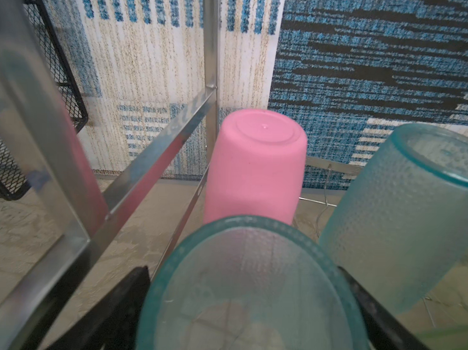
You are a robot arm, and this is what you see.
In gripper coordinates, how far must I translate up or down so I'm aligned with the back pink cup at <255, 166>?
It's 26 millimetres up.

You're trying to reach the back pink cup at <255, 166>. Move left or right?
Right for the back pink cup at <255, 166>.

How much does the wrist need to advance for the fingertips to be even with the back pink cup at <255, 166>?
Close to 52 millimetres.

